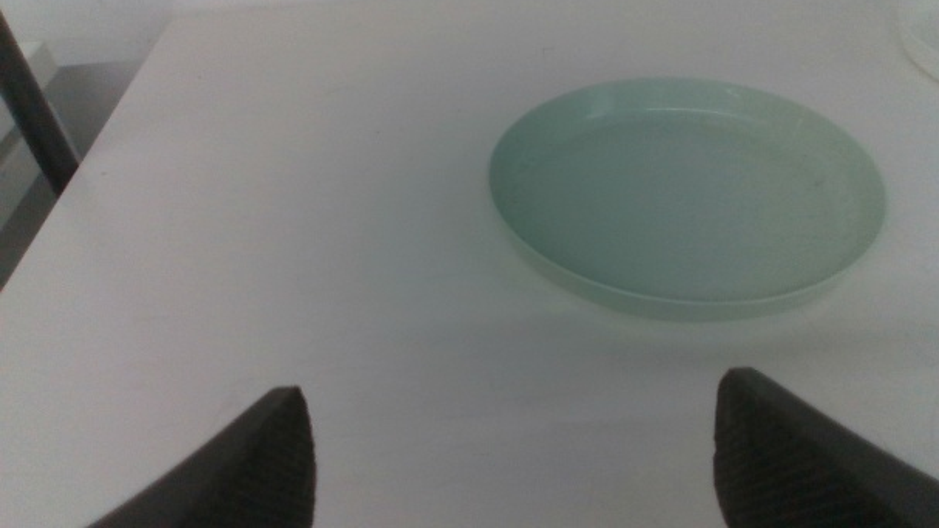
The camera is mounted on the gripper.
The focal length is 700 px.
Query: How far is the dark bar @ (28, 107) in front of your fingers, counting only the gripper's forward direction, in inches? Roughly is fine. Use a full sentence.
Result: To be level with the dark bar @ (28, 107), the gripper must still advance 11 inches.
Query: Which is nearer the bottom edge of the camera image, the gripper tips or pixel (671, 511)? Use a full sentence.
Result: Pixel (671, 511) is closer to the bottom edge than the gripper tips.
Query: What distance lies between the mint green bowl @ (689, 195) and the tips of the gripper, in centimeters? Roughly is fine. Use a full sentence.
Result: Measured from the fingertips, the mint green bowl @ (689, 195) is 26 centimeters away.
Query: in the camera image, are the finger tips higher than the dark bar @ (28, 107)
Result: No.
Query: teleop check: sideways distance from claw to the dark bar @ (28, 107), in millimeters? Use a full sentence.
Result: Measured sideways from the fingers, the position of the dark bar @ (28, 107) is 257 millimeters left.
